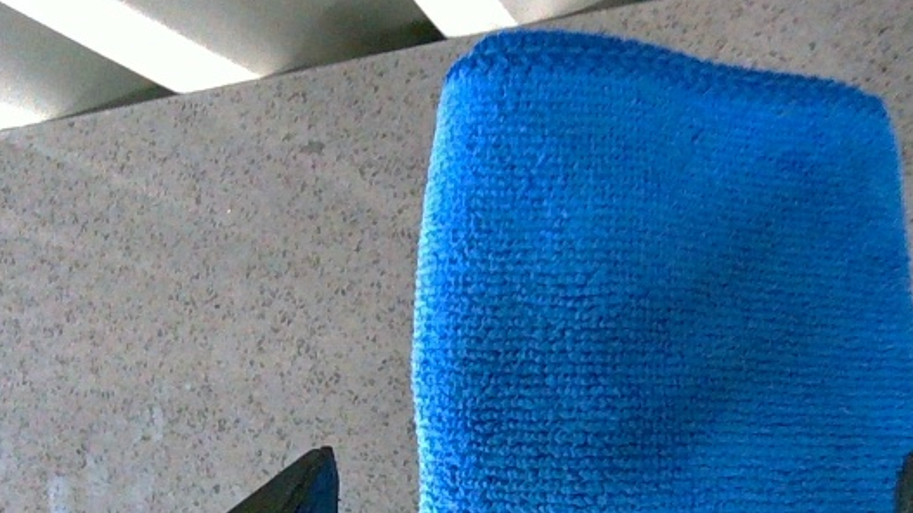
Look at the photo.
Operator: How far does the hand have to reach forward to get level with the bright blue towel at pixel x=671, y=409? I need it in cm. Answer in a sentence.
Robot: Measured along the approach axis, the fingertips are short of the bright blue towel by 3.4 cm.
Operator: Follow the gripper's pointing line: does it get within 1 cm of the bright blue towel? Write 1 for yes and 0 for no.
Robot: 0
